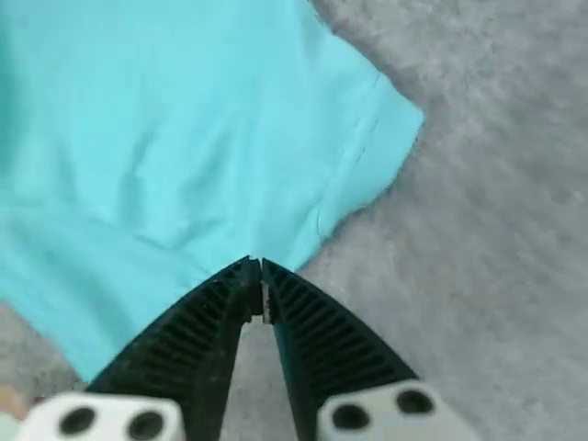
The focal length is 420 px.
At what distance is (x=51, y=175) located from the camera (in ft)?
0.627

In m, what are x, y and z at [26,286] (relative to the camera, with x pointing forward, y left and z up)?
(0.208, 0.131, -0.035)

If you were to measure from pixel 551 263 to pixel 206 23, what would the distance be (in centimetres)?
22.1

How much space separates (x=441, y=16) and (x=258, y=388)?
0.216 meters

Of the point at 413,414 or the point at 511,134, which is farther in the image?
the point at 511,134

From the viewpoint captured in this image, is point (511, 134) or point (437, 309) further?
point (437, 309)

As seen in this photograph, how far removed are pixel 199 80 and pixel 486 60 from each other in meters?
0.131

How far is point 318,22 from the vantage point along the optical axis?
180 millimetres

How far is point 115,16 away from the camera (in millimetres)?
171

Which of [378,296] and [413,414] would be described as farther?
[378,296]

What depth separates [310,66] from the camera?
0.608 ft

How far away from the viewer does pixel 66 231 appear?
20.1 cm

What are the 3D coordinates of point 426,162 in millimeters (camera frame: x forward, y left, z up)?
(208, -69, 27)

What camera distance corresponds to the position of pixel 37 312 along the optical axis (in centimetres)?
21.3

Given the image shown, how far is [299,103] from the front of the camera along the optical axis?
7.49 inches

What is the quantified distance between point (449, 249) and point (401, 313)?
0.045 meters

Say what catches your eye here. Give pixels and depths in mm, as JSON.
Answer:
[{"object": "teal cloth", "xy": [185, 138], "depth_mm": 190}]

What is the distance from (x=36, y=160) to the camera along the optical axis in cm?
18.8
